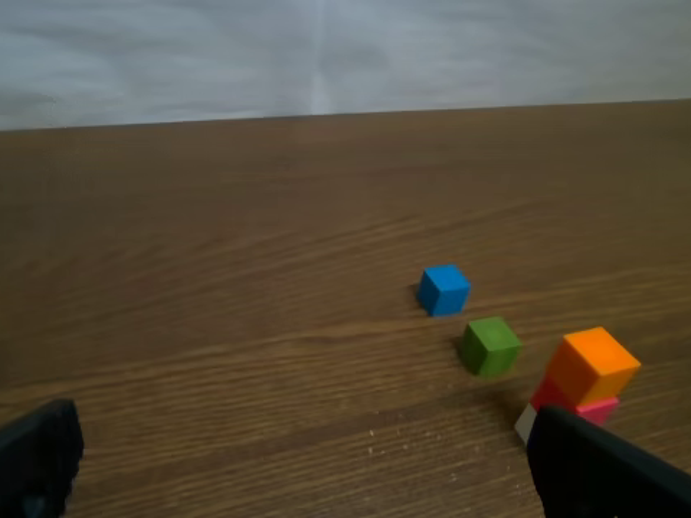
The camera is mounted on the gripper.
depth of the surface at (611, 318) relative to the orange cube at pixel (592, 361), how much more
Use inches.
5.8
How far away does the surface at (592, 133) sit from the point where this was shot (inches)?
28.5
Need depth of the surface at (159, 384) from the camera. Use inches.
10.9
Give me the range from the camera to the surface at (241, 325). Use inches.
12.8
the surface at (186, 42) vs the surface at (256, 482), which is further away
surface at (186, 42)
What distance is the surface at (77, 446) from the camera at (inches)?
3.7
